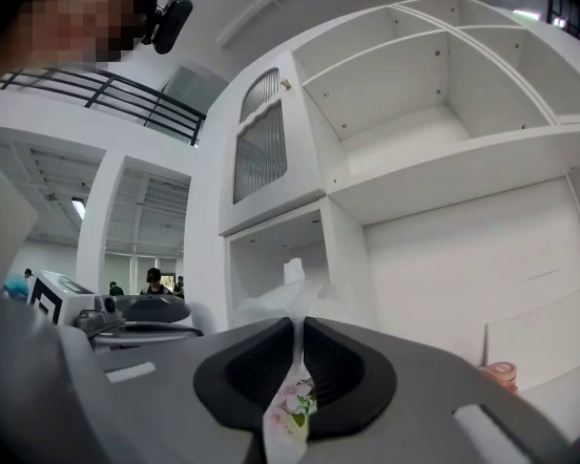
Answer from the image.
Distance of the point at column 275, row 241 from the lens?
Depth: 0.430 metres.
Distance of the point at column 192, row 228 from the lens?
Depth: 1.355 metres.
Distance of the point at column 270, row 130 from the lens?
Depth: 0.339 metres.
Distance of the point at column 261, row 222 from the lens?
Depth: 0.318 metres.
